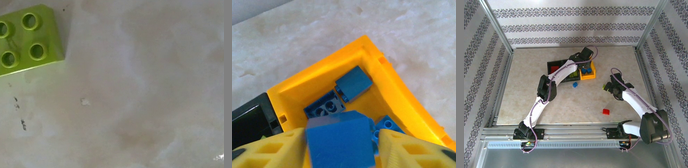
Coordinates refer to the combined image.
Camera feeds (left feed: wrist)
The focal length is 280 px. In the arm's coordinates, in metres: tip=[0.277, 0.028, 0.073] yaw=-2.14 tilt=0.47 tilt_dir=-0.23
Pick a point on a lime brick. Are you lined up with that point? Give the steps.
Lime brick: at (0, 55)
Spot straight below the gripper: (111, 114)
Gap right in the image ≈ -0.056 m
Gap up in the image ≈ 0.035 m
Image right, in the arm's axes = (cos(yaw), sin(yaw)) = (cos(-2.14), sin(-2.14)) = (-0.539, -0.842)
Image up, in the arm's axes = (-sin(yaw), cos(yaw)) = (0.842, -0.539)
Move = gap right * image right + gap up * image up = -0.056 * (-0.539, -0.842) + 0.035 * (0.842, -0.539) = (0.060, 0.028) m
Target = tip + move = (0.277, 0.028) + (0.060, 0.028) = (0.337, 0.056) m
Length of the move = sqrt(0.060^2 + 0.028^2) = 0.066 m
Lined up (within 0.02 m)? 0.066 >= 0.02, so no
